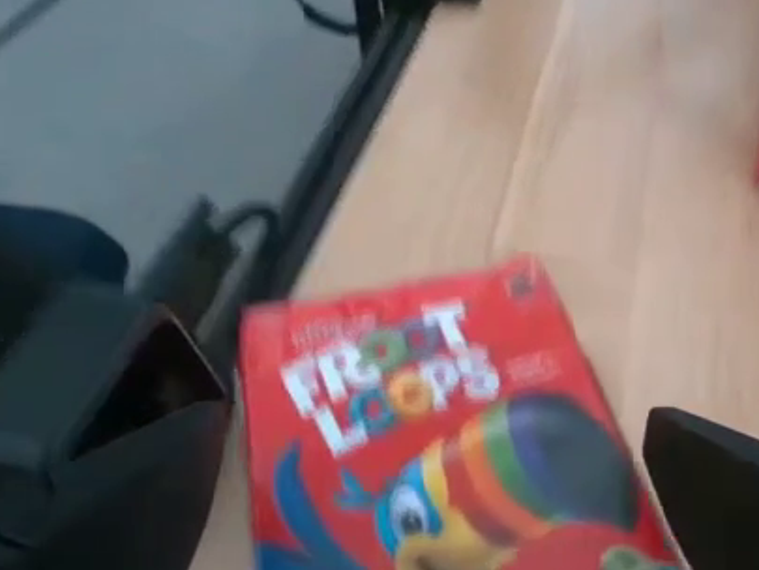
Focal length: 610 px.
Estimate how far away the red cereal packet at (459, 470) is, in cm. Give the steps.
True size ≈ 7.2 cm
Edge pixels: (250, 486), (631, 457)
Size in pixels = √((631 - 250)² + (486 - 457)²) = 382 px
Depth = focal length × true size / size in pixels = 610 × 7.2 / 382 = 11.5 cm
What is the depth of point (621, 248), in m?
0.195
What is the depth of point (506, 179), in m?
0.218
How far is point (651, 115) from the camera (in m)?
0.232
